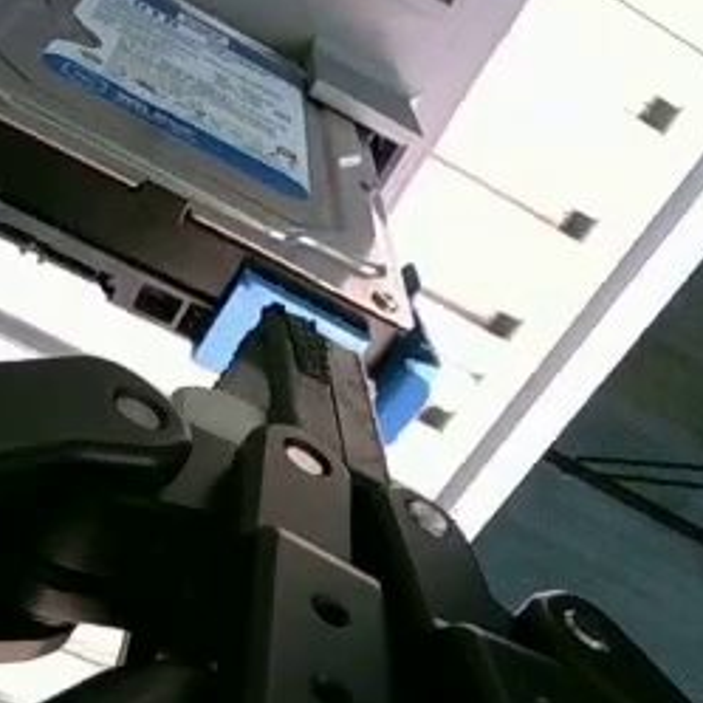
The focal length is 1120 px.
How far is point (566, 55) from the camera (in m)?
0.321
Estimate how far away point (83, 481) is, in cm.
10.6
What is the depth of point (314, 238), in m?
0.204
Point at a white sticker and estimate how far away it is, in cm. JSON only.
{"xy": [170, 66], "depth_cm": 24.6}
